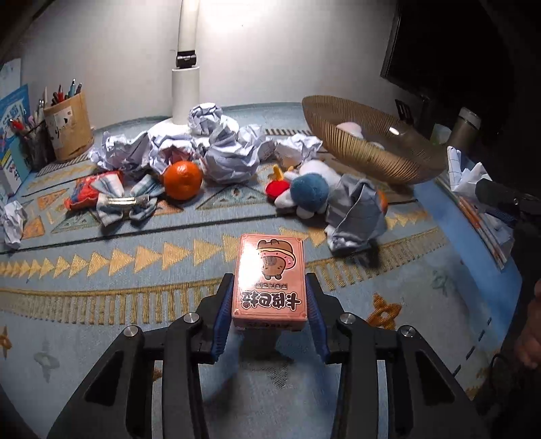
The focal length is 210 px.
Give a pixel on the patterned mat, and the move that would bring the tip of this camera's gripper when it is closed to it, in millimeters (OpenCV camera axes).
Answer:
[101, 270], offset (-147, 5, 7)

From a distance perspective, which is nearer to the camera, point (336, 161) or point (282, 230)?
point (282, 230)

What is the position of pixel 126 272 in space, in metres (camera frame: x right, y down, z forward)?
(-0.120, 0.040, 0.143)

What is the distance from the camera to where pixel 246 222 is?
198 millimetres

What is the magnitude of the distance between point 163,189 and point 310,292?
0.594 ft

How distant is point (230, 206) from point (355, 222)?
12.2cm

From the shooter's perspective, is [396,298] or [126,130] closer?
[396,298]

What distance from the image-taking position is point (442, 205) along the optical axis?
0.936ft

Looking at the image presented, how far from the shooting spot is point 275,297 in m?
0.105

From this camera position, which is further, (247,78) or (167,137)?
(247,78)

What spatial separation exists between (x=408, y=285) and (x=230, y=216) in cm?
19.4

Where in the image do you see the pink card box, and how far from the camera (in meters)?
(271,280), 0.112 meters

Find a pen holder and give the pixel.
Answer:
[69,125]

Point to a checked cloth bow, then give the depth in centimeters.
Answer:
[125, 199], 17.1 centimeters

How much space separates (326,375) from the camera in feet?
0.370

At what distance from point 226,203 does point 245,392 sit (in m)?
0.174

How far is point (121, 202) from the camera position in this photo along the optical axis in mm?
167

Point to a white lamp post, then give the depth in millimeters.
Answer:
(184, 95), 266 millimeters

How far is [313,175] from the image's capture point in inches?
7.60

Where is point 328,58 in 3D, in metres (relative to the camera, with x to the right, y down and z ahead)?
(0.132, -0.362, 0.328)

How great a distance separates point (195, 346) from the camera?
6.6cm

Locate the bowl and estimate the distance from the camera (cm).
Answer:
[372, 152], 21.0 cm

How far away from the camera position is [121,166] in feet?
0.672
